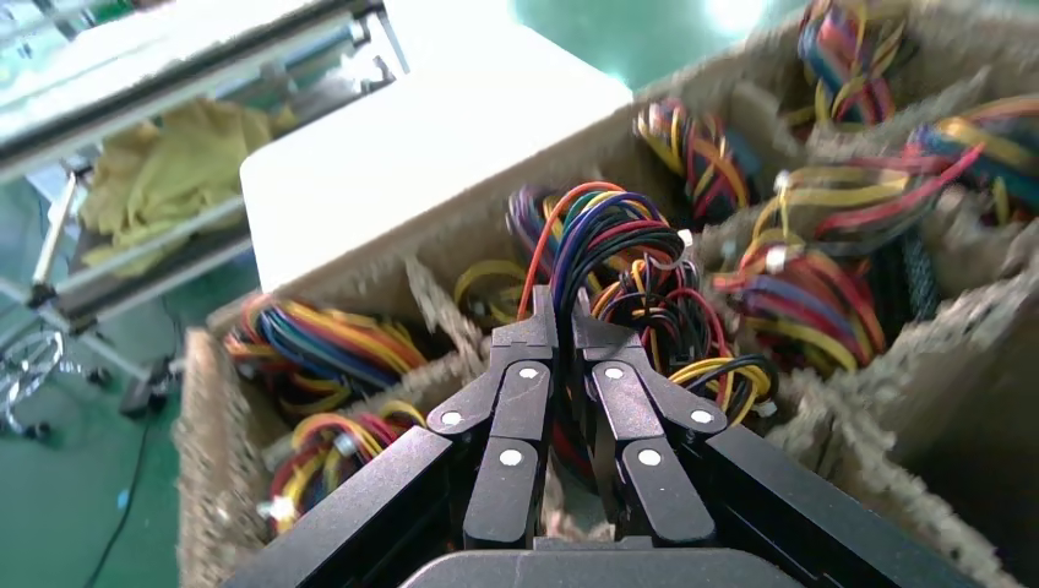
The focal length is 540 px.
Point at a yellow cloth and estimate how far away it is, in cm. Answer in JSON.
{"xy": [167, 165], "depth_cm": 130.1}
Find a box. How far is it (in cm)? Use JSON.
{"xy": [907, 403], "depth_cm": 18.4}
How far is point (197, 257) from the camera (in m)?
1.377
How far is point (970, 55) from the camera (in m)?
0.259
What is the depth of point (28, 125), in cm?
107.6
